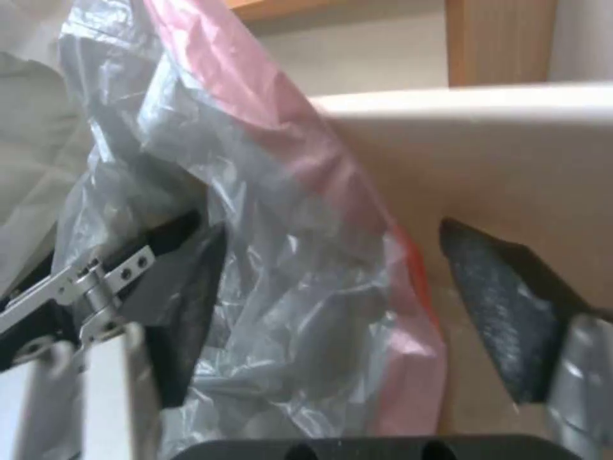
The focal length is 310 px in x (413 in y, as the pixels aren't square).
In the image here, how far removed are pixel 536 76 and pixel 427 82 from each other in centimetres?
28.4

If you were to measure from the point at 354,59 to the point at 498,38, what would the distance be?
131mm

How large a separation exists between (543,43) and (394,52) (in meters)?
0.305

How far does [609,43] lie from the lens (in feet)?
1.408

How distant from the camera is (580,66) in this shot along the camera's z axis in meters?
0.461

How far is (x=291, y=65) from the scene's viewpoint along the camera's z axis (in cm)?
35.5

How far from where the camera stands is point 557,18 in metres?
0.447

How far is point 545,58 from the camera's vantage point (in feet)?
1.462

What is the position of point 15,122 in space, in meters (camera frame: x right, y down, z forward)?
(-0.330, -0.091, 0.350)

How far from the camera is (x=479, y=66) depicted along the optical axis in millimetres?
257

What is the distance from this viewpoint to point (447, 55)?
23.8cm

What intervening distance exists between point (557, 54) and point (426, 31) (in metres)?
0.381

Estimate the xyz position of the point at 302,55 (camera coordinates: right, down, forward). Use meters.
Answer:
(-0.003, -0.142, 0.335)

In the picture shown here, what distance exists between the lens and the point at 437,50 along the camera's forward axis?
242mm

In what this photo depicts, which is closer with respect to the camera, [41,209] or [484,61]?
[484,61]

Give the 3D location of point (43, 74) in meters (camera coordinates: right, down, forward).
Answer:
(-0.297, -0.132, 0.348)

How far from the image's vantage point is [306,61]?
1.106 ft

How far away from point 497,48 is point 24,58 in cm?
47.7

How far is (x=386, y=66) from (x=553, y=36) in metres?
0.358
